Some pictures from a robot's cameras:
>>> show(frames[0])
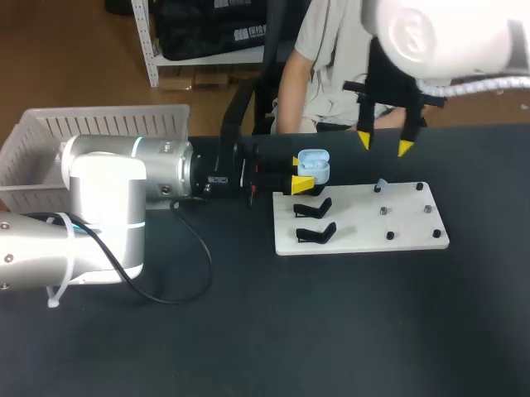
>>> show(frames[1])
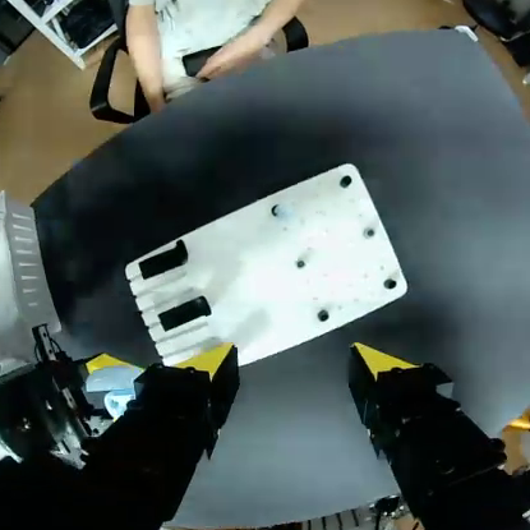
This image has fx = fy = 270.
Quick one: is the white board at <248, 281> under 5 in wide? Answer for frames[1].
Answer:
No.
